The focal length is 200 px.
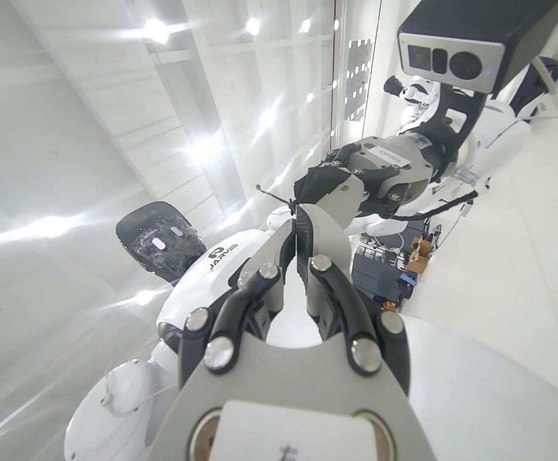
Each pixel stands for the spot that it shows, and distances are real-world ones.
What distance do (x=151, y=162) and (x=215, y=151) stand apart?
1279mm

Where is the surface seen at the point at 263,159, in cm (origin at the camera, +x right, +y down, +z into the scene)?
(-87.4, -154.9, 535.2)

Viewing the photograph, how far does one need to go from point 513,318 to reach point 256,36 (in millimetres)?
6116

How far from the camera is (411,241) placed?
13.983ft

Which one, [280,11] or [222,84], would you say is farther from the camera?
[280,11]

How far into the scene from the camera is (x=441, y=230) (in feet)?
12.61

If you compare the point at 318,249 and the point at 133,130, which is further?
the point at 133,130

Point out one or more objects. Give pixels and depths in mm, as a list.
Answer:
- white ceiling [88, 108]: 2870 mm

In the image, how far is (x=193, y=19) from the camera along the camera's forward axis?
3.48 metres

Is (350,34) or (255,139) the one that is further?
(350,34)

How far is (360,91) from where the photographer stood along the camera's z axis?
651.8 centimetres

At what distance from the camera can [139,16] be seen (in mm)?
3079

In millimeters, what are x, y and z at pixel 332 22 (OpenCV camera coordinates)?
(1134, -5872, 5946)

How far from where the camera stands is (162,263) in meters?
0.49

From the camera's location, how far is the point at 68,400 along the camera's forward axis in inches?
125.34

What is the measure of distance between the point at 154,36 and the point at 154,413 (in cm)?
494.1

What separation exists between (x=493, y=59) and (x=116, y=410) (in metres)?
0.53

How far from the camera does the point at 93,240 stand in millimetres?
3209
